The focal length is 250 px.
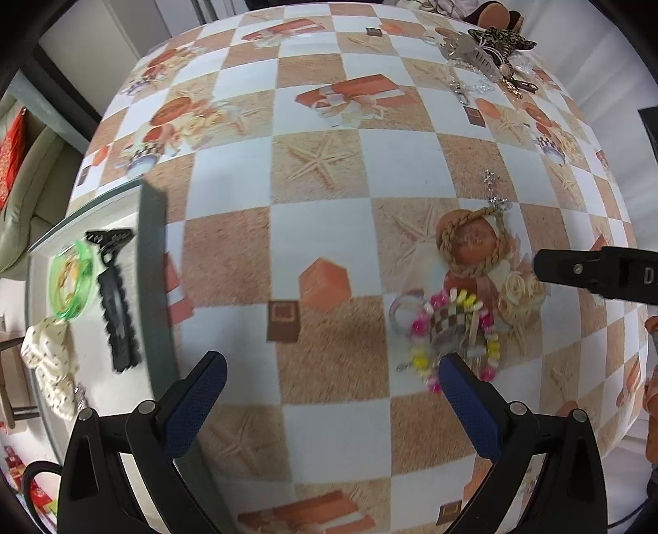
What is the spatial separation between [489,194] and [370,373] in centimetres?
16.4

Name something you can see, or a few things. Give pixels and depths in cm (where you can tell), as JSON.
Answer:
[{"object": "tray", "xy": [150, 263], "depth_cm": 13.7}, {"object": "black hair clip", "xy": [115, 304], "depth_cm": 14.0}, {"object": "spotted cream scrunchie", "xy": [49, 366]}, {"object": "green bangle", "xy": [70, 284]}]

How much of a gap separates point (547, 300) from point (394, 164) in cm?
16.9

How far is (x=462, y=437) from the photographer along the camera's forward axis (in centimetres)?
13.8

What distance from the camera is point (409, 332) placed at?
15.1 cm

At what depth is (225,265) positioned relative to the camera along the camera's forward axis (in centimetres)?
15.7

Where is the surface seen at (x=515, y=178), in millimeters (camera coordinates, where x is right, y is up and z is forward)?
(166, 92, 171)

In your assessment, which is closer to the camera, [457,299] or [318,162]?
[457,299]

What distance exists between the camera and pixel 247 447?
0.138m

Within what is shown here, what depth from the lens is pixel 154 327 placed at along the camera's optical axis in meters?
0.129

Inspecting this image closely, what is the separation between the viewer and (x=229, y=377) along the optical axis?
0.146 meters

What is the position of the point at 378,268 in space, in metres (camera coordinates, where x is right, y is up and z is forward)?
(0.029, 0.008, 0.157)

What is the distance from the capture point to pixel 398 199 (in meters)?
0.165

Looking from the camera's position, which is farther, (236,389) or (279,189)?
(279,189)

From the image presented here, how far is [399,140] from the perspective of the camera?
0.569 ft

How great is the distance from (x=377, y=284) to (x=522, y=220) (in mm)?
143
